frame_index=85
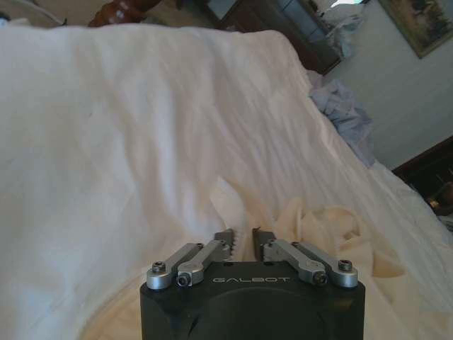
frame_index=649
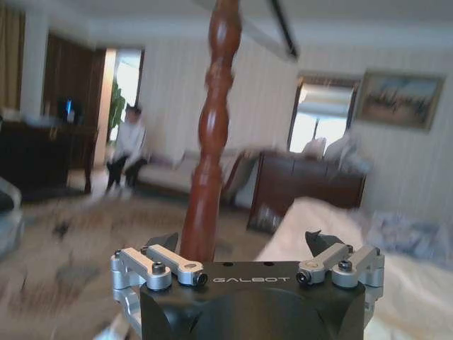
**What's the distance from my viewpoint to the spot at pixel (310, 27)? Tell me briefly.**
Roughly 11.4 feet from the viewpoint.

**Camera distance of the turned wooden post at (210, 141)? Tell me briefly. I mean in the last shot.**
The depth is 2.3 feet.

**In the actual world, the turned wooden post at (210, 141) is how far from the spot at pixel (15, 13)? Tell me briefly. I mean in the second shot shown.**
It comes to 15.8 feet.

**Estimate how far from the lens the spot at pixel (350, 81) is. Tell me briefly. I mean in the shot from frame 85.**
About 10.2 feet from the camera.

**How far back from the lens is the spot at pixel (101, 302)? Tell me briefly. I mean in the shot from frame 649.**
4.7 feet from the camera.

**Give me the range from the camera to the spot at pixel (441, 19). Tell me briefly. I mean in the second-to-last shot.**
It's 8.9 feet away.

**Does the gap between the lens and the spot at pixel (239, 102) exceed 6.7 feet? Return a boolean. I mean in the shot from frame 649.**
true

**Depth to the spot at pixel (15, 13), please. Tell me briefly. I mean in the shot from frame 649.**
That's 12.6 feet.

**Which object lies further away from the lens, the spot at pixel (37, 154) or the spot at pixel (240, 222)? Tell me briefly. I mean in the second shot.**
The spot at pixel (240, 222) is farther.

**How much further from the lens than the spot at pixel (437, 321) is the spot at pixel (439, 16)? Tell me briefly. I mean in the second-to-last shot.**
Close to 7.0 feet.

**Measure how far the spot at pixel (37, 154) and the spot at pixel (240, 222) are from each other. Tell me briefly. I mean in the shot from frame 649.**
~7.3 feet

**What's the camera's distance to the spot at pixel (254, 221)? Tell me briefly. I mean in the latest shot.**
Somewhere near 10.3 feet.

